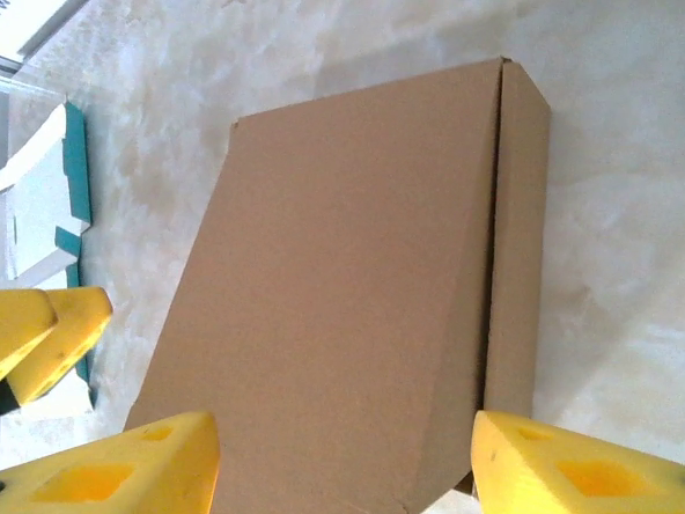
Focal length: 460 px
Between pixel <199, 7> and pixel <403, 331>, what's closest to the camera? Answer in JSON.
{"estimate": "pixel <403, 331>"}

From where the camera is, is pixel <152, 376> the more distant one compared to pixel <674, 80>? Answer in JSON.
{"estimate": true}

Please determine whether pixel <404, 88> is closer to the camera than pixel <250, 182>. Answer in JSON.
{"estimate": true}

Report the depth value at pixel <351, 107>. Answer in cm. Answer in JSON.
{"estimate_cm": 19}

